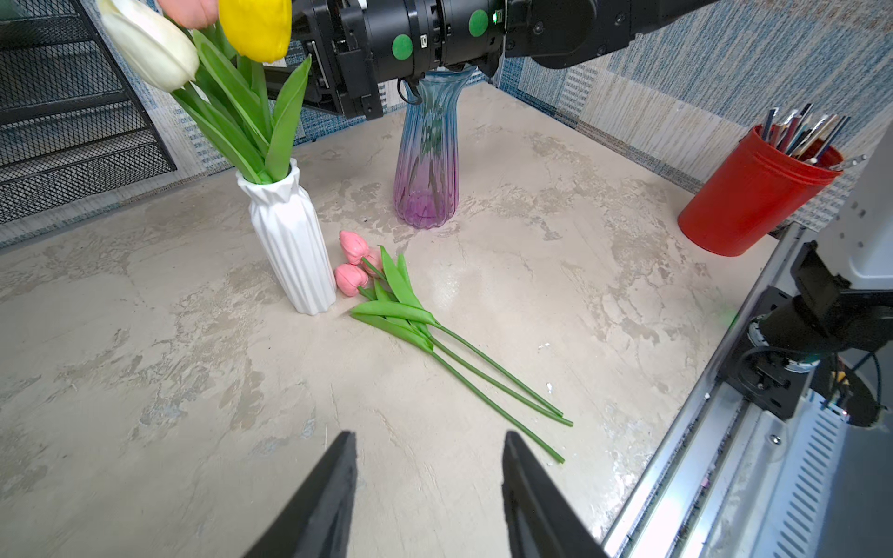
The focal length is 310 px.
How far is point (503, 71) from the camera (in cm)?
89.5
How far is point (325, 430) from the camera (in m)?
0.320
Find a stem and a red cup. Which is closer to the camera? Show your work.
Stem: pixel (442, 361), depth ~ 36.7 cm
Red cup: pixel (761, 184), depth ~ 43.1 cm
Comparison: 36.7 < 43.1
Closer to the camera: stem
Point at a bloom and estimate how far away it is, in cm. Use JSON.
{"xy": [156, 49], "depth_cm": 16.0}
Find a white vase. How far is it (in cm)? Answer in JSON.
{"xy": [283, 214], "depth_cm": 28.2}
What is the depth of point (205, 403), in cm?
32.9
